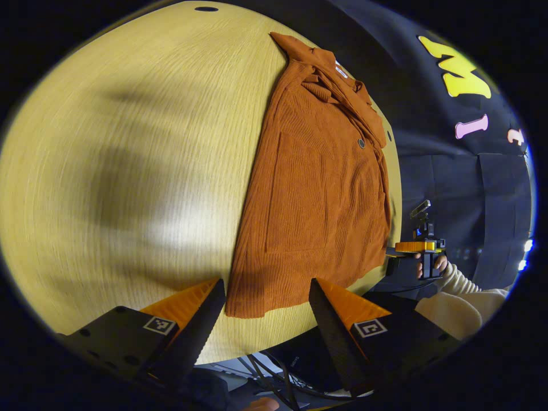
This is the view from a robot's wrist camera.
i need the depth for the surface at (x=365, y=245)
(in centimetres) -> Approx. 32.2 centimetres.
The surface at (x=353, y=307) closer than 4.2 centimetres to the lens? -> No.
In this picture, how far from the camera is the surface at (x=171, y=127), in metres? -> Approx. 0.107 metres.
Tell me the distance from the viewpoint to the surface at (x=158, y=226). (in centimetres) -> Approx. 10.6 centimetres.
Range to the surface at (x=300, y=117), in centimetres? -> Approx. 18.7 centimetres.
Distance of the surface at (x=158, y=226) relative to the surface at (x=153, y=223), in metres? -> Approx. 0.004 metres.
